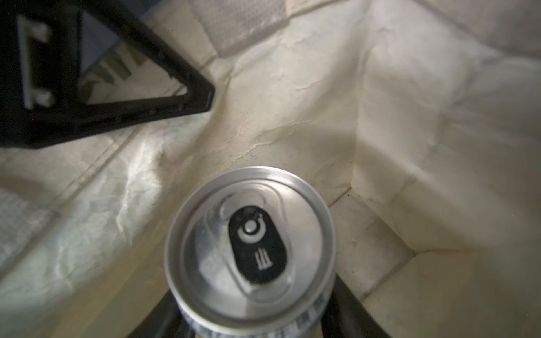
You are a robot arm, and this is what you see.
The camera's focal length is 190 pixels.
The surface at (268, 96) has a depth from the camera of 0.123 m.
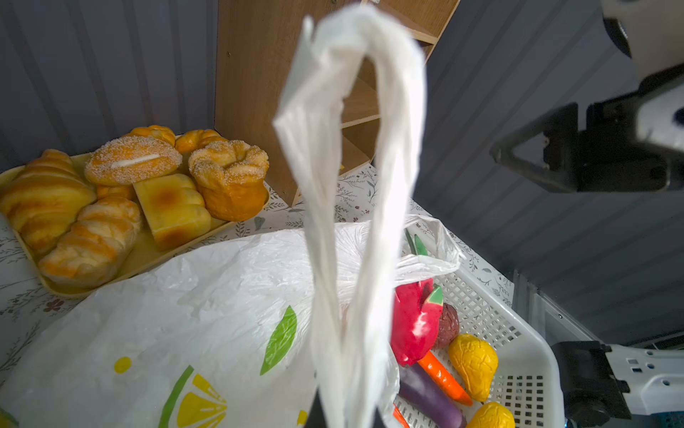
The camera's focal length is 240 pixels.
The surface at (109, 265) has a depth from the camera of 0.286 m.
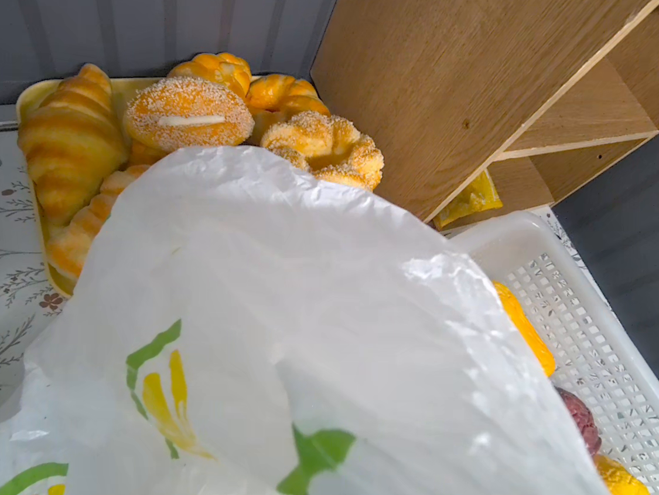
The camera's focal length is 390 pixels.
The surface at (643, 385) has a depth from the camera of 0.371 m.
